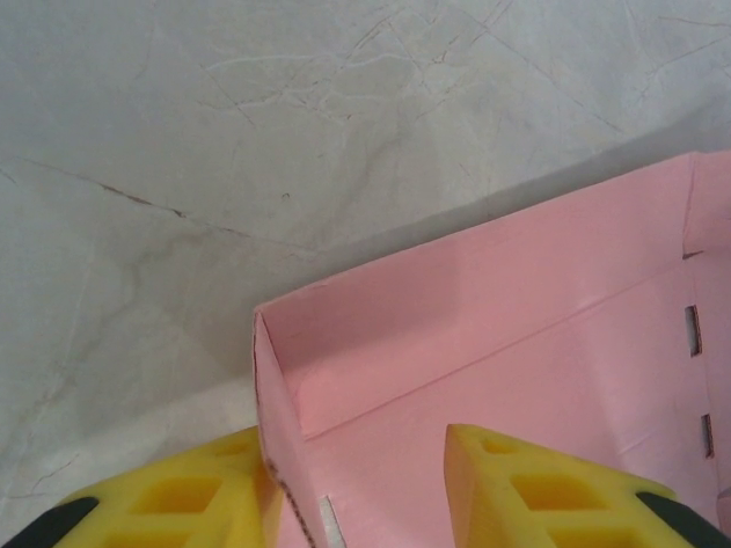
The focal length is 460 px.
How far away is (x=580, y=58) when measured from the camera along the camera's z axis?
13.9 centimetres

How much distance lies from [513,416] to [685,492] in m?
0.096

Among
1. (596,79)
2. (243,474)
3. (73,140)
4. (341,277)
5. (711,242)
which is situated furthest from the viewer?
(711,242)

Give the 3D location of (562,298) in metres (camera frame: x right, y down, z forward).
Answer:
(0.062, 0.008, 0.143)

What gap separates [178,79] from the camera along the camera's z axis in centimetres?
10.0

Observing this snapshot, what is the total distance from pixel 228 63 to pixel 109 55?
0.080ft

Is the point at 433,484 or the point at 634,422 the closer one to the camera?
the point at 433,484

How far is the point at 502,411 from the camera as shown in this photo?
0.458ft

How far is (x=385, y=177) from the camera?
12.0cm

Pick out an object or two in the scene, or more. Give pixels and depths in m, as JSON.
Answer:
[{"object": "paper box", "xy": [518, 346], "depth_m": 0.139}]

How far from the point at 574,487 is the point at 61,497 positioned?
0.345 ft

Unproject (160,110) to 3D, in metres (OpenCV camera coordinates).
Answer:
(-0.045, -0.036, 0.099)

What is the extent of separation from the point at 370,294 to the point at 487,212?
0.043 metres

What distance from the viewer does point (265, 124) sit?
0.353ft

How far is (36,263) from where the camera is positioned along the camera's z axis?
0.093m

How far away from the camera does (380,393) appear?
0.406 ft

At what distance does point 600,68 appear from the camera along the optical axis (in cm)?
14.3

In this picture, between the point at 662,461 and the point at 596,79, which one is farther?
the point at 662,461
